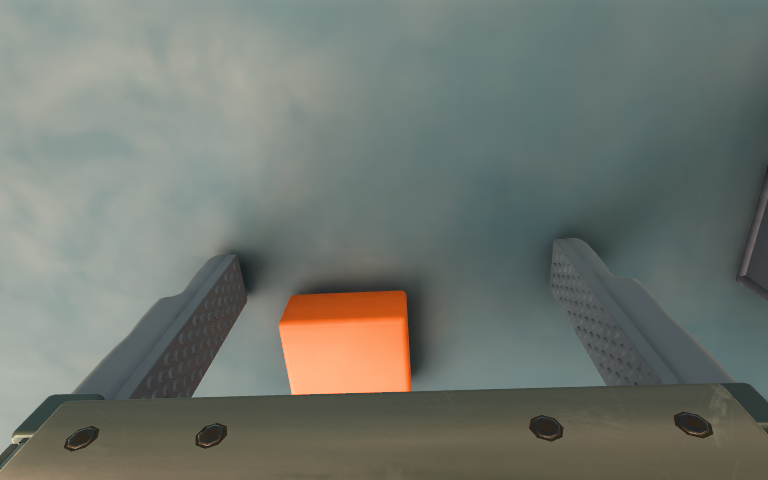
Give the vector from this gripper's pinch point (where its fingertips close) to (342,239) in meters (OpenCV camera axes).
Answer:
(-0.018, -0.011, -0.002)

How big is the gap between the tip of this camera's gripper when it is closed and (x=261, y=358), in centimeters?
6.8

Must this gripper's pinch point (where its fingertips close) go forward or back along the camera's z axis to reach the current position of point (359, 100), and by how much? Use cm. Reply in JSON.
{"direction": "back", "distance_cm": 2.2}

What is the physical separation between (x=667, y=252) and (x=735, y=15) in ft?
0.245

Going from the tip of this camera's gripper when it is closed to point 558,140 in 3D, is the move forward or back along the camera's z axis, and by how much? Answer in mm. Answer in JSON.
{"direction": "back", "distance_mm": 19}

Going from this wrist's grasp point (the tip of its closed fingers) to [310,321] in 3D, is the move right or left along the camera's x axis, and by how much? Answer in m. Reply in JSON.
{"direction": "left", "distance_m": 0.028}

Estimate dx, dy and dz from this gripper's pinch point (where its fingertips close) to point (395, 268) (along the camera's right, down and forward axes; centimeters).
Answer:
(0.1, -0.1, 0.2)

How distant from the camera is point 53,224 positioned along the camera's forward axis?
0.534 feet

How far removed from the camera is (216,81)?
0.141 m

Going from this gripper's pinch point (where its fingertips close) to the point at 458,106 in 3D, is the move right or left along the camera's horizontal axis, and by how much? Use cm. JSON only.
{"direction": "right", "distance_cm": 2.0}

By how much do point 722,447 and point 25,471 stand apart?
0.098m

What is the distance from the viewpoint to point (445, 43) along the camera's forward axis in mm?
134

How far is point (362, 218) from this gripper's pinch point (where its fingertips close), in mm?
23

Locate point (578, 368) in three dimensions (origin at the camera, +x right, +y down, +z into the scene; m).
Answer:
(0.078, 0.051, 0.181)

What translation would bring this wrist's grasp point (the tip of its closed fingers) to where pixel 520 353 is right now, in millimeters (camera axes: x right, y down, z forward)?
(50, 34, 15)

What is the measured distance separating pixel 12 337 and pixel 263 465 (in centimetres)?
18.1

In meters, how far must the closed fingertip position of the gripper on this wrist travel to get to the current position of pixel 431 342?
0.036

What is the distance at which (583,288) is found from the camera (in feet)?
0.429

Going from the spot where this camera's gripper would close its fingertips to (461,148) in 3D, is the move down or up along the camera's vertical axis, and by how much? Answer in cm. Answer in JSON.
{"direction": "up", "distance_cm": 4.1}

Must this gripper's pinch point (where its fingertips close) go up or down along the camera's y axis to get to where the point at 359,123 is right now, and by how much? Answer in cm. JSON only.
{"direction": "up", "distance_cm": 4.8}
